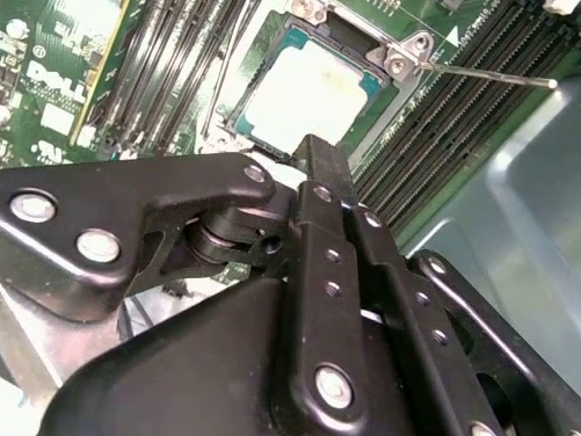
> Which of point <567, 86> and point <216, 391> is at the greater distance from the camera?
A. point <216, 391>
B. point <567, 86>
B
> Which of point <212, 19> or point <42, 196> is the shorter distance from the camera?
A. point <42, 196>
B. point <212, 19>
A
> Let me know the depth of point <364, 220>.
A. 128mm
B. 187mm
A
